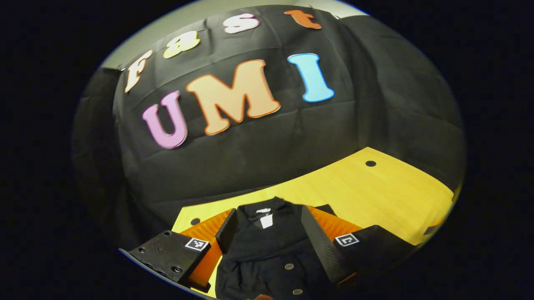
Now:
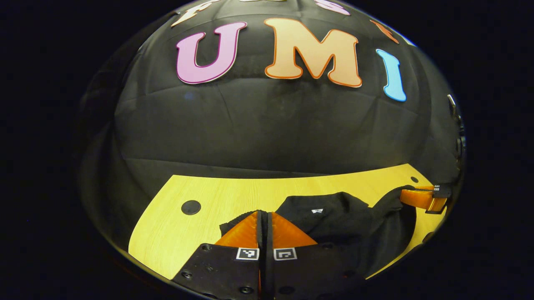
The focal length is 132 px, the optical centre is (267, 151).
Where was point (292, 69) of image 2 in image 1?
[221, 123]
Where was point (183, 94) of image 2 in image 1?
[167, 156]
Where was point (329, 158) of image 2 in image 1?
[277, 171]
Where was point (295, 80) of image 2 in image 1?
[227, 129]
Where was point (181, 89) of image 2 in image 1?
[164, 153]
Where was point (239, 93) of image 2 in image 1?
[199, 148]
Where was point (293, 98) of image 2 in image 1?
[232, 141]
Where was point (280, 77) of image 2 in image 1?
[217, 132]
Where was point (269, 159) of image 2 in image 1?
[236, 183]
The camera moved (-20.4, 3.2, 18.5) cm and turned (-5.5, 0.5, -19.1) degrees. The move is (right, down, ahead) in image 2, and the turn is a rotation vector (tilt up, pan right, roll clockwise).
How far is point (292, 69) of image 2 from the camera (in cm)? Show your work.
In image 1: (221, 123)
Lens distortion: too large to triangulate
Depth ≈ 32.3 cm
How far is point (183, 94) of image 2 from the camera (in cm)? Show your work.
In image 1: (167, 156)
Lens distortion: too large to triangulate
Depth ≈ 35.4 cm
